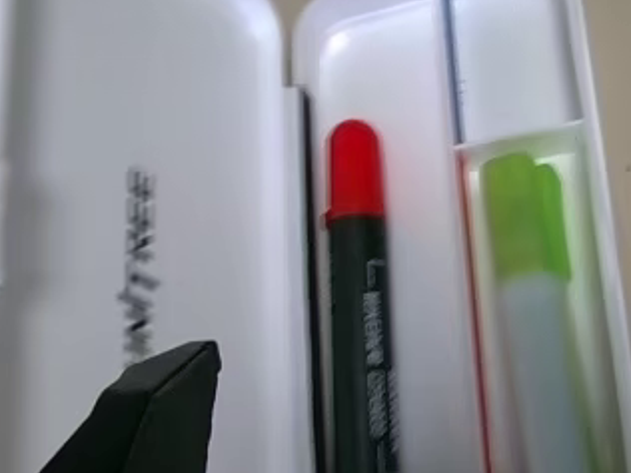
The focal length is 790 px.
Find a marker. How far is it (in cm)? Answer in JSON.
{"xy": [364, 390], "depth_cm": 20.6}
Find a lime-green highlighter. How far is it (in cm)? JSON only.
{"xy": [518, 186], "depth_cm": 20.3}
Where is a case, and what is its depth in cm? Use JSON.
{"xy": [146, 192], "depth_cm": 19.8}
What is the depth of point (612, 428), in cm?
19.7
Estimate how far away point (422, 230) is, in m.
0.222
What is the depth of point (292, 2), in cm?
25.9
